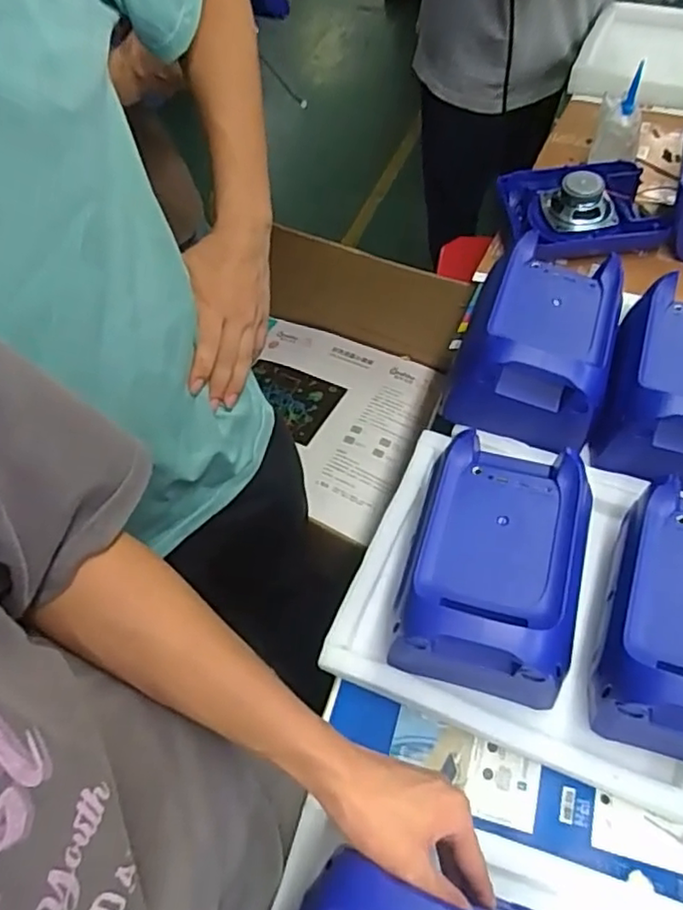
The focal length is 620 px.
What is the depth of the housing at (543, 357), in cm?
71.0
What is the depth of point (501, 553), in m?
0.528
